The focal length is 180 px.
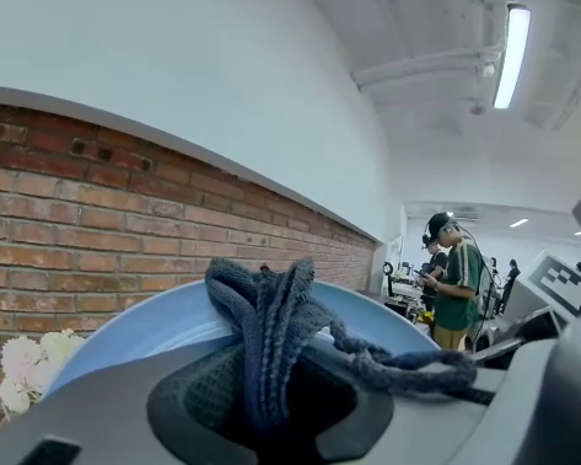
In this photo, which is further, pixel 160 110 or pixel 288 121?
pixel 288 121

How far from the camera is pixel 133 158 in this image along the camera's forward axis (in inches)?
16.34

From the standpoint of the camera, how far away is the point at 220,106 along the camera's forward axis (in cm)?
47.7

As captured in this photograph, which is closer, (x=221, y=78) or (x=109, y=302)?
(x=109, y=302)

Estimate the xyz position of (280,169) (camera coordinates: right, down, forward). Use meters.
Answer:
(-0.035, -0.249, 0.712)

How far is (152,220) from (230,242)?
0.315m

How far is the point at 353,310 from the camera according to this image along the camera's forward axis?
0.461ft

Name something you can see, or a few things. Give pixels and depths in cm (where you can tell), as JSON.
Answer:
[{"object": "cloth", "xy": [268, 331], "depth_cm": 8.1}, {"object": "plate", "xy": [136, 338], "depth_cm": 8.7}, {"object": "man", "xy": [460, 282]}]

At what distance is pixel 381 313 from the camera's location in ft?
0.443

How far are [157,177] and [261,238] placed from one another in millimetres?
514

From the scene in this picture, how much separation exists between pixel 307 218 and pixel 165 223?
2.824ft

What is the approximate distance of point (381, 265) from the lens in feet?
8.718

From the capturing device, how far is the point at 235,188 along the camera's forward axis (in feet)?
2.408

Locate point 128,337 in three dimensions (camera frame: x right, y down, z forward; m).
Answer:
(-0.105, 0.069, 0.084)

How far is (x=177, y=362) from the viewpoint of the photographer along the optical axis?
5.8 cm

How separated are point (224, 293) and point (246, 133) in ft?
1.978

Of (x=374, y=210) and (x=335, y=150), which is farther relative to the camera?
(x=374, y=210)

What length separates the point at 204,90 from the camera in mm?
427
